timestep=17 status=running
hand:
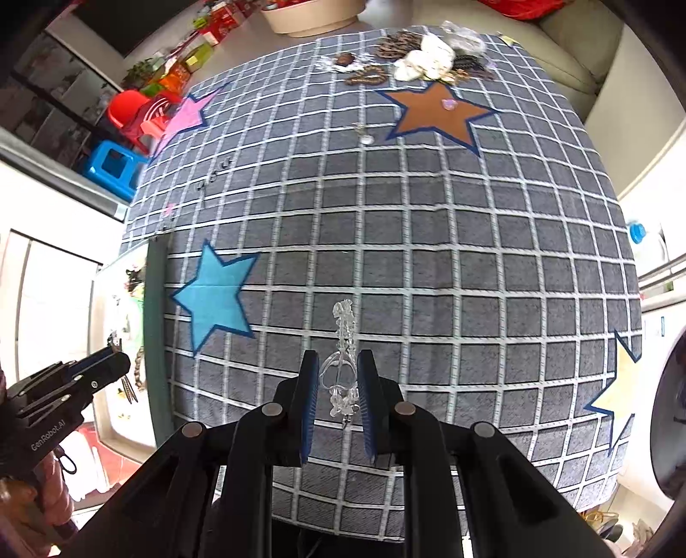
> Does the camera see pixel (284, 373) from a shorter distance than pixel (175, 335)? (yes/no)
Yes
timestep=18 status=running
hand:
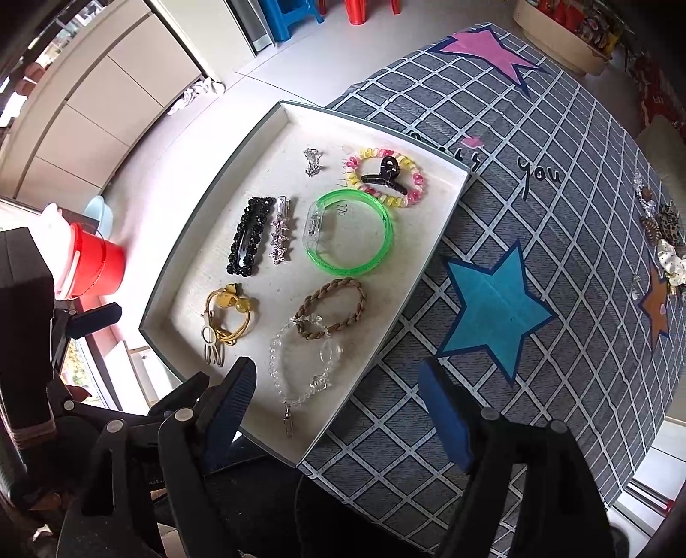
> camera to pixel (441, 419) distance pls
~8.6 cm
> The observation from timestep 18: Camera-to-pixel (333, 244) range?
~22.9 cm
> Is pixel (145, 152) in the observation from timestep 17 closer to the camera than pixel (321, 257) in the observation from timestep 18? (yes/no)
No
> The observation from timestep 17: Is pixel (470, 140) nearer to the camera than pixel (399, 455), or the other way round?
Pixel (399, 455)
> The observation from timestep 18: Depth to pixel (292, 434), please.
~21.3 cm
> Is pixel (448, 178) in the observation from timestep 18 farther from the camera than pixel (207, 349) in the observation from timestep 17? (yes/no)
No
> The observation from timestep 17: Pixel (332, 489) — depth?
~19.4 cm
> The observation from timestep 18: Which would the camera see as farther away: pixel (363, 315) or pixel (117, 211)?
Pixel (117, 211)
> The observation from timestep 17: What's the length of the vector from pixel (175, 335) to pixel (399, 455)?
~30.2 cm
